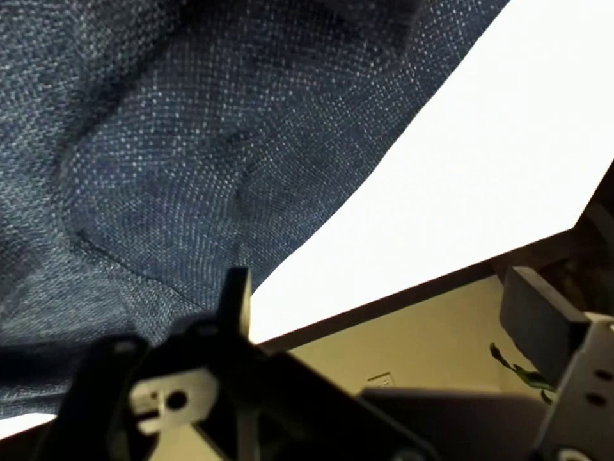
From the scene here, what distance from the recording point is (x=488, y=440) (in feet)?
0.278

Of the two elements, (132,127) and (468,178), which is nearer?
(132,127)

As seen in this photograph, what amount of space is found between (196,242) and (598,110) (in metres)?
0.318

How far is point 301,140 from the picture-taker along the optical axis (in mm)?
260

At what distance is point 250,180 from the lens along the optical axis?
265 mm

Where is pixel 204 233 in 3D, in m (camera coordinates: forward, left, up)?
(0.286, 0.063, -0.002)

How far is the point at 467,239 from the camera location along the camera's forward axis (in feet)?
1.606

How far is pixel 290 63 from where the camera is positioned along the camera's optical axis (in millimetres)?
183

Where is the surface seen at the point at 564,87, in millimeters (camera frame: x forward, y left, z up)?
(334, -178, 99)

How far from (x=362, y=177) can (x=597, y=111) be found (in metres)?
0.207

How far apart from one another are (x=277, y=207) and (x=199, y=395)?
19.6 cm

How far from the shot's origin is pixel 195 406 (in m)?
0.115

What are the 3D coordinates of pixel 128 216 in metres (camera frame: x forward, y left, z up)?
(0.261, 0.101, 0.008)

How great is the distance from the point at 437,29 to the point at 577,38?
0.413ft

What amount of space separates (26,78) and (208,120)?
0.083 meters

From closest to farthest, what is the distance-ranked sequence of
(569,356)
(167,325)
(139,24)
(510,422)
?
(510,422)
(569,356)
(139,24)
(167,325)

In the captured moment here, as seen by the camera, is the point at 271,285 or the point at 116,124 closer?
the point at 116,124

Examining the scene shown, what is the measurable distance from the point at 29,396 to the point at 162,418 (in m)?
0.341

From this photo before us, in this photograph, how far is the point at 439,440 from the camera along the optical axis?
0.277 feet

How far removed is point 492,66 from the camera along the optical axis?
0.967 feet

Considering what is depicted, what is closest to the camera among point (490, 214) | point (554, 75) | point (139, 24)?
point (139, 24)

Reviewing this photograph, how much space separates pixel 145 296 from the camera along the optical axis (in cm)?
34.8

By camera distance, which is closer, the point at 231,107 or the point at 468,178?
the point at 231,107
